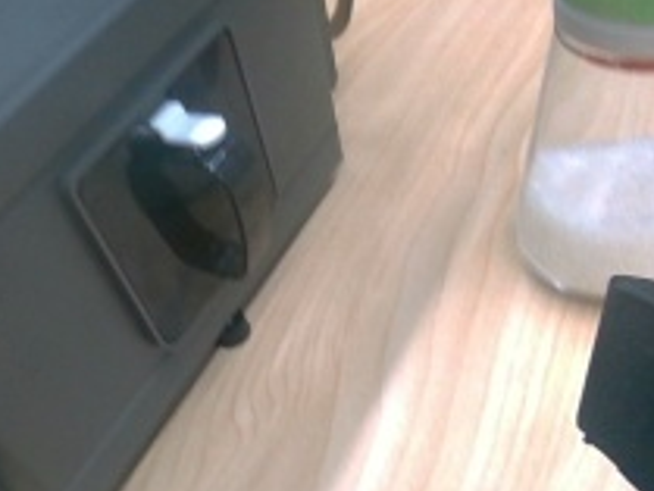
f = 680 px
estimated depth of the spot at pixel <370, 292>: 285 millimetres
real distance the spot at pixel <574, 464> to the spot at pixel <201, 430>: 130 millimetres
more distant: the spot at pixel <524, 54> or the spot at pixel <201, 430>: The spot at pixel <524, 54>
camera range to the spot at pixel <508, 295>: 277 millimetres
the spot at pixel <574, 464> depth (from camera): 237 millimetres
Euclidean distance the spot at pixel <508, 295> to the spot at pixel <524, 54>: 147 millimetres
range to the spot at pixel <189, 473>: 244 millimetres
